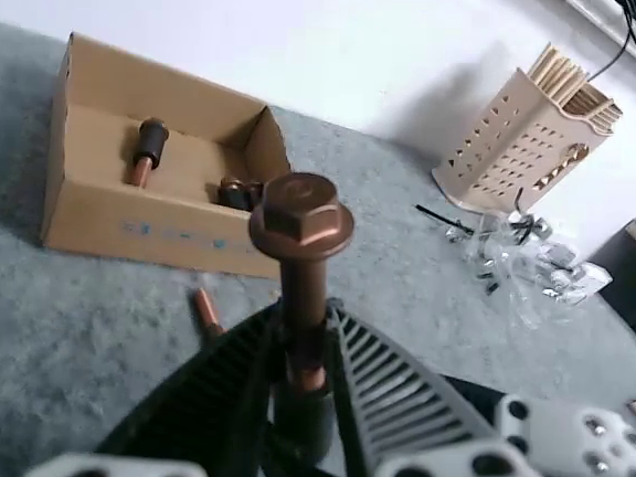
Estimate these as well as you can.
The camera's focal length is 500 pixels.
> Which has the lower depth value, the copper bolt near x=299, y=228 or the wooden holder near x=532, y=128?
The copper bolt.
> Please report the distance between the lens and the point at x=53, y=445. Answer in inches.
8.0 inches.
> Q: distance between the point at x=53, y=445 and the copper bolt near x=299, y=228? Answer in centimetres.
17.4 centimetres.
